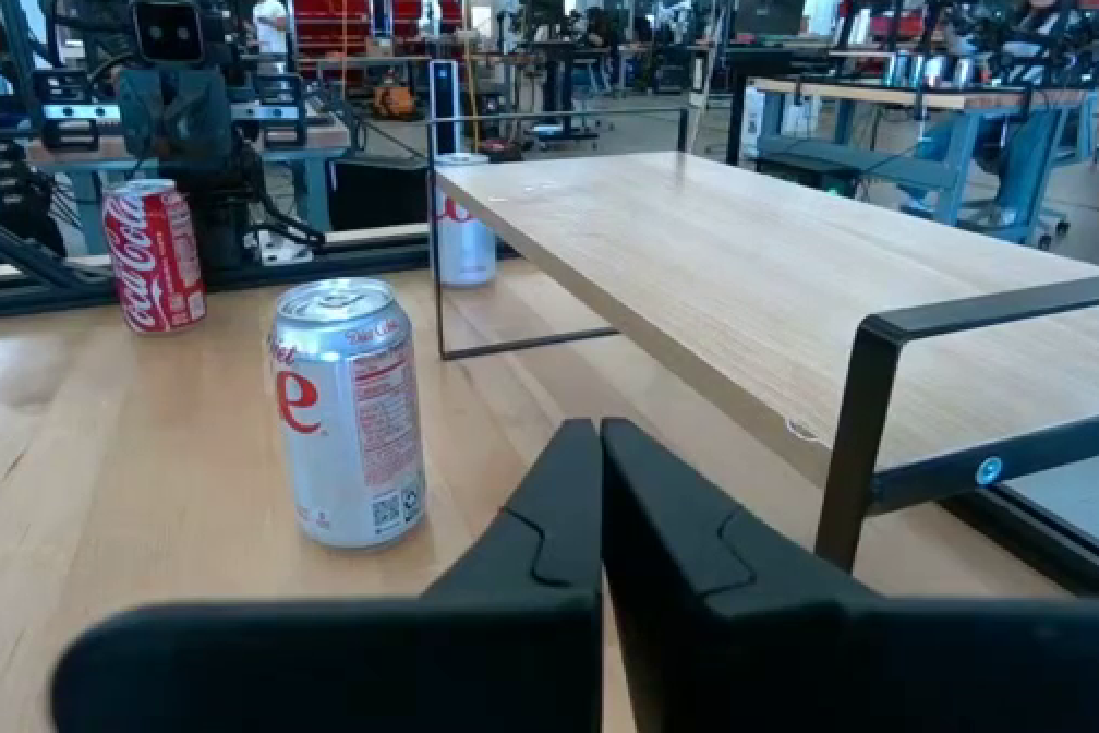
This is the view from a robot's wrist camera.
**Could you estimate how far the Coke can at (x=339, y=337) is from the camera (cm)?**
30.0 cm.

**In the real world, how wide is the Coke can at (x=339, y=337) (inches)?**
Maybe 2.4 in.

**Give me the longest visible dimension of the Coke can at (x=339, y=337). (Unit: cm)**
12.6 cm, roughly.

